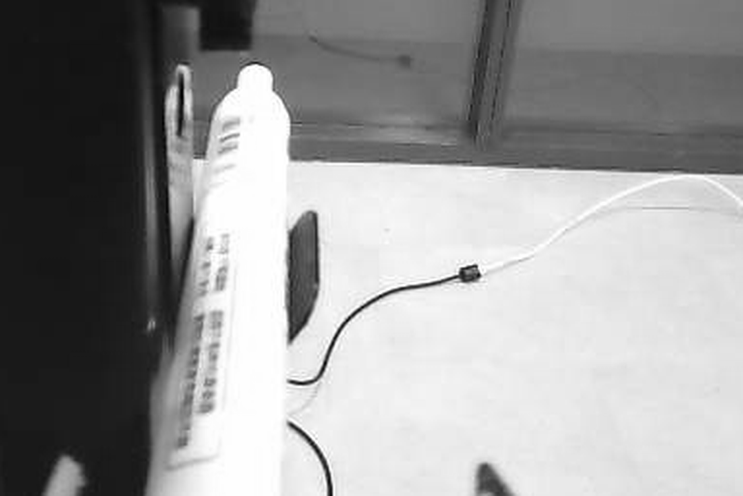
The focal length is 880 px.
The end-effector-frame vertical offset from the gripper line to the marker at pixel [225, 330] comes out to 0.4 cm up.
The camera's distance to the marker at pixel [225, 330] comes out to 10.8 cm.
